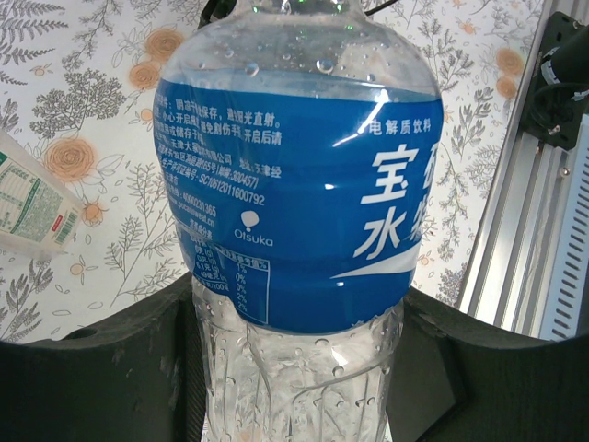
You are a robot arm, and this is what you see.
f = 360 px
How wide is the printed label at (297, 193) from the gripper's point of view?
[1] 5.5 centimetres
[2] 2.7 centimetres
[1]
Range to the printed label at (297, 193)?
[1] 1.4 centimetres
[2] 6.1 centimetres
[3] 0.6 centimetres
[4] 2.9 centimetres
[2]
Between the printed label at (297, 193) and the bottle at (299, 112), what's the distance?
1.3 centimetres
